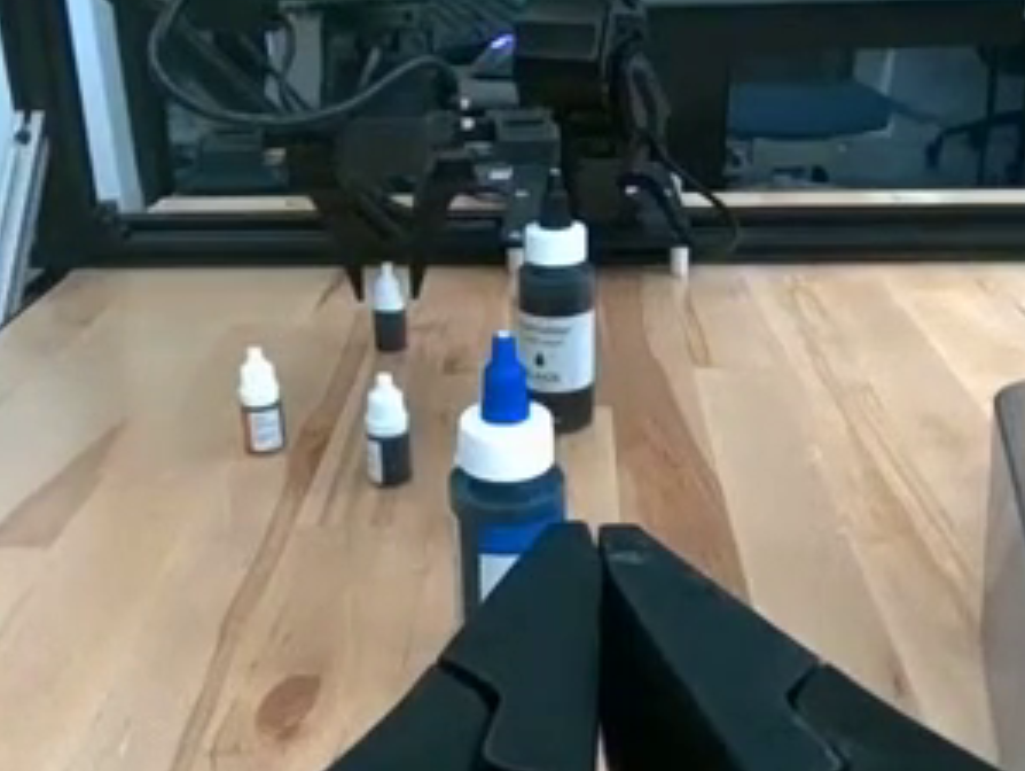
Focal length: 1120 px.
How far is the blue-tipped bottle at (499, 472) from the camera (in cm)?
31.5
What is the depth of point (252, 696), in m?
0.36
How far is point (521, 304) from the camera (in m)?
0.51
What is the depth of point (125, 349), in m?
0.64
